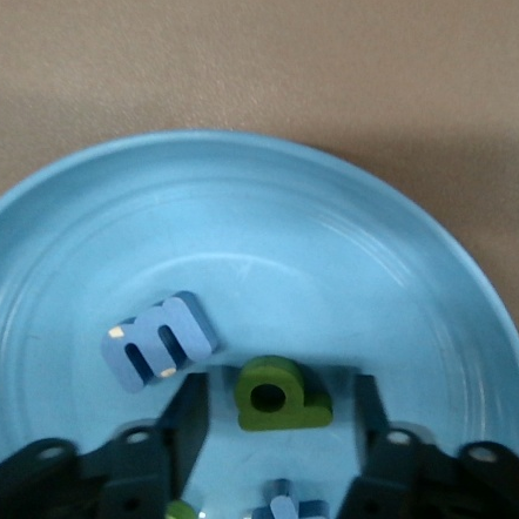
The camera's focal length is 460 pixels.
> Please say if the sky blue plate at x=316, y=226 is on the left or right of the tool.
right
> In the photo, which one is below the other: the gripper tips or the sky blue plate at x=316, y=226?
the gripper tips
